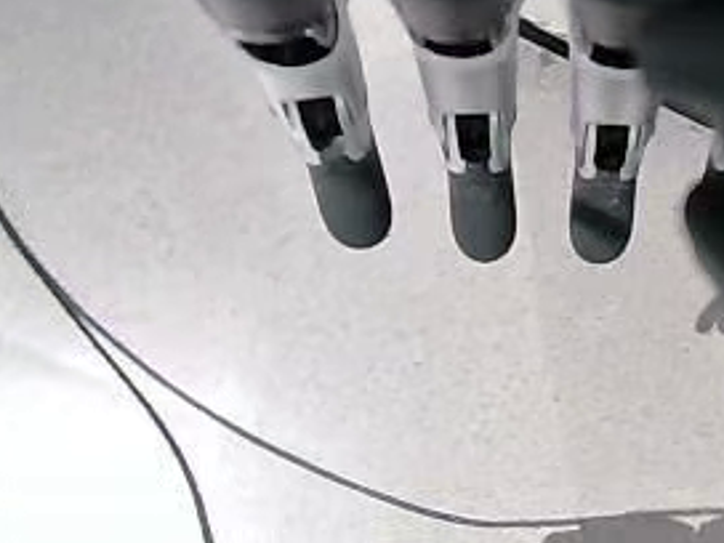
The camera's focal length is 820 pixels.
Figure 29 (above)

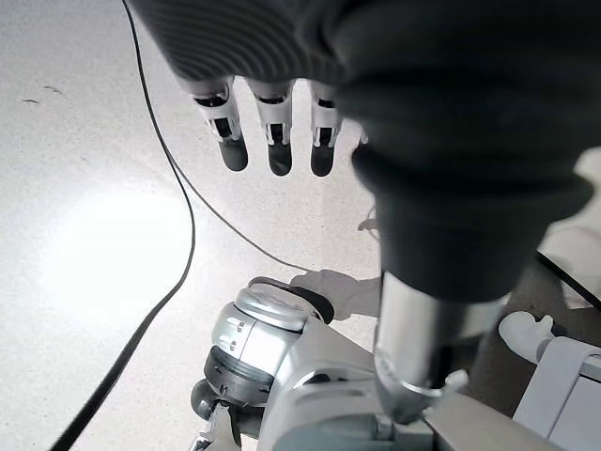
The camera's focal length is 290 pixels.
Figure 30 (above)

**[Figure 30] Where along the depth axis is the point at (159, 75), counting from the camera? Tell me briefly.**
Measured from the camera, the point at (159, 75) is 635 millimeters away.

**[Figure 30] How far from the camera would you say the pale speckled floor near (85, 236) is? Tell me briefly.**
The estimated depth of the pale speckled floor near (85, 236) from the camera is 603 millimeters.

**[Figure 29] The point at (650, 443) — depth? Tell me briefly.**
The camera is separated from the point at (650, 443) by 619 millimeters.

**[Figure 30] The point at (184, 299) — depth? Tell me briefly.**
Relative to the camera, the point at (184, 299) sits at a depth of 608 millimeters.

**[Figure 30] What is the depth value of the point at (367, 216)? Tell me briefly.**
The range from the camera to the point at (367, 216) is 675 millimeters.

